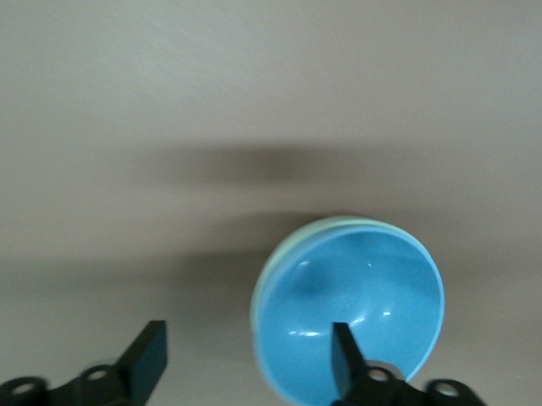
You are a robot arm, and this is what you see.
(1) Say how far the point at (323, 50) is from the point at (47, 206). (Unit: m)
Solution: It comes to 0.232 metres.
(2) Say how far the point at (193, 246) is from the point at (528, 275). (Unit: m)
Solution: It comes to 0.304 metres.
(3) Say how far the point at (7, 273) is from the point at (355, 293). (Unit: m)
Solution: It comes to 0.276 metres.
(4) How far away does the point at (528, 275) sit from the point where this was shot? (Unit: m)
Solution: 0.312 metres or so.
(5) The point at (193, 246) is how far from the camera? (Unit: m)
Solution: Close to 0.272 metres.
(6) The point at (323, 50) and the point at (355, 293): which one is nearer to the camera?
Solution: Looks like the point at (323, 50).
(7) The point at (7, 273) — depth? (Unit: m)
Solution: Roughly 0.263 metres.
